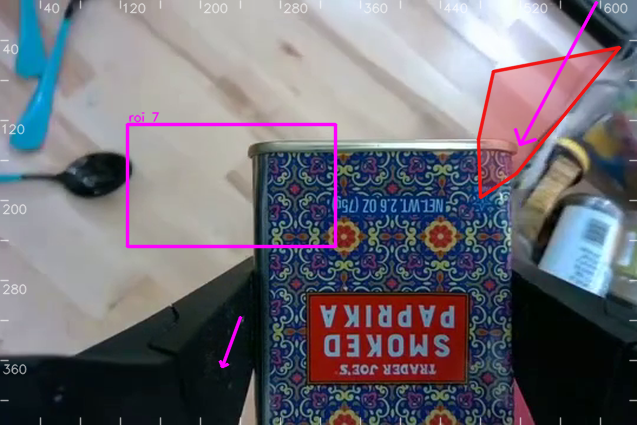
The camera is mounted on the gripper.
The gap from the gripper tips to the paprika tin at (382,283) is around 20 millimeters.
